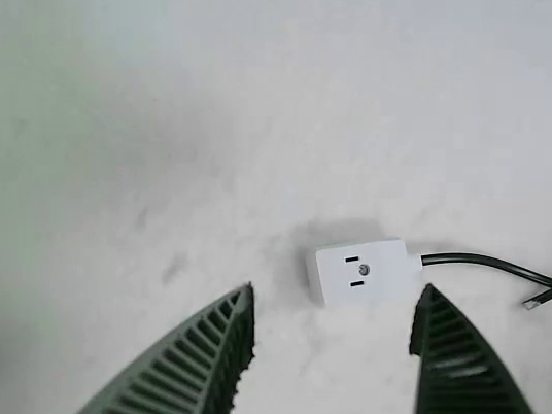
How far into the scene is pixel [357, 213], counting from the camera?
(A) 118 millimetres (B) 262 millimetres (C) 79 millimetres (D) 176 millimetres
B

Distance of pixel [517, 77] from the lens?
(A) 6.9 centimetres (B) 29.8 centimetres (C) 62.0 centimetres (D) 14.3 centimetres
B

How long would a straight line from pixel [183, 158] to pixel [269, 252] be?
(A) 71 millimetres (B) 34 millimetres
A

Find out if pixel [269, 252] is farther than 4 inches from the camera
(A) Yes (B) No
A

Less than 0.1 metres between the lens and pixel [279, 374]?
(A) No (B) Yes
A

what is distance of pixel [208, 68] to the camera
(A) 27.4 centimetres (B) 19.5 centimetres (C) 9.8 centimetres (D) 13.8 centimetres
A

